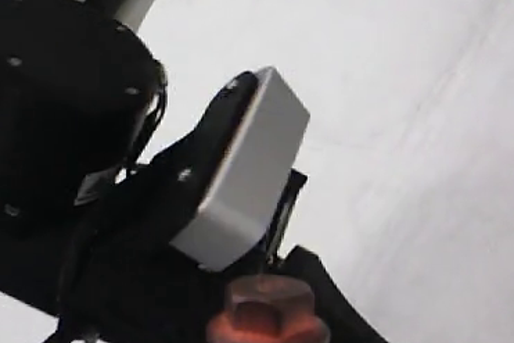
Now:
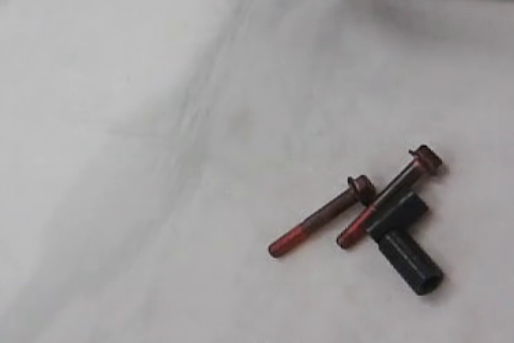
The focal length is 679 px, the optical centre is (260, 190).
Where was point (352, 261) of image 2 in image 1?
out of view
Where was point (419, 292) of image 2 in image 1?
out of view
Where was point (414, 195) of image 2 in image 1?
out of view
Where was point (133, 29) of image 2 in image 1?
[353, 25]
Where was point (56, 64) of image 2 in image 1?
[260, 55]
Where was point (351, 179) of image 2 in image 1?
out of view
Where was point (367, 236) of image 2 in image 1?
out of view
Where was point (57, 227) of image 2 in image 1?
hidden
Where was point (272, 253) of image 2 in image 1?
out of view
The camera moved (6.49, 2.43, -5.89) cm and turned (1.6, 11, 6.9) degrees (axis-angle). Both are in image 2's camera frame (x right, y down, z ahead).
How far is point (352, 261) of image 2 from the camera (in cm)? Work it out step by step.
In image 1: out of view, so can't triangulate
Estimated depth ~ 38.7 cm
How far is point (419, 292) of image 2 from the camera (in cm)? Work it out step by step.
In image 1: out of view, so can't triangulate
Estimated depth ~ 34.9 cm
